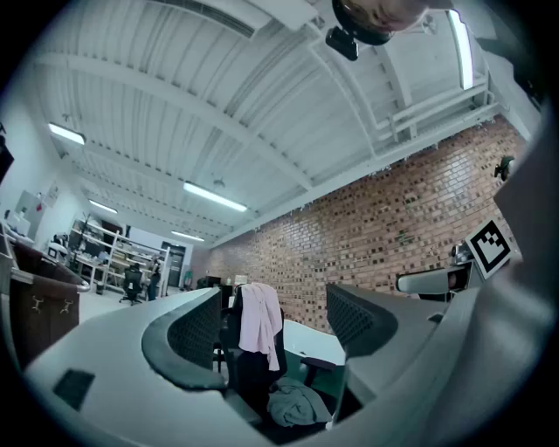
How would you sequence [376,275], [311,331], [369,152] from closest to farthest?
1. [376,275]
2. [311,331]
3. [369,152]

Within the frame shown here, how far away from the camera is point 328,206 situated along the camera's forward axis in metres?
1.834

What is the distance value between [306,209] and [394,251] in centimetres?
138.3

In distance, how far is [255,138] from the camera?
1.624 meters

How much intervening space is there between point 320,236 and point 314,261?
369 mm

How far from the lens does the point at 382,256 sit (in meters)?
1.170

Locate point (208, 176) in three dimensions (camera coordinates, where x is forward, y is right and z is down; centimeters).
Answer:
(222.8, -127.8, -84.6)

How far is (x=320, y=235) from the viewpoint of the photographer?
1.817 m

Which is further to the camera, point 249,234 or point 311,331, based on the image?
point 249,234

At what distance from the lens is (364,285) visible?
1.215 metres

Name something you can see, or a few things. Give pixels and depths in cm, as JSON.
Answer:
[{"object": "pink garment", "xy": [259, 324], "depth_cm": 68.1}]

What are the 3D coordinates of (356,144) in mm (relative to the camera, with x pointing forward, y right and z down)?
(1708, 1249, -1219)

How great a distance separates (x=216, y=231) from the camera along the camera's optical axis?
14.803 ft

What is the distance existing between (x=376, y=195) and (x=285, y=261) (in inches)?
65.81

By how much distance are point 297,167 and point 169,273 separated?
584.4cm

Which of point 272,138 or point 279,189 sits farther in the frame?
point 279,189

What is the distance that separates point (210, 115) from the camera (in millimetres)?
1201

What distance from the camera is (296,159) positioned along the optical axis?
203.1cm
